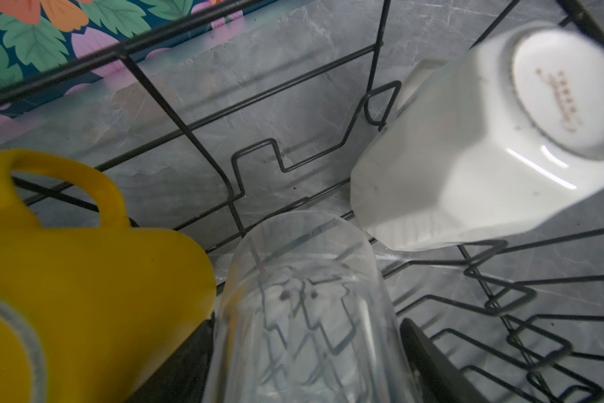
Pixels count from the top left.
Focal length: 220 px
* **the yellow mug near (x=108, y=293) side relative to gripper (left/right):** left
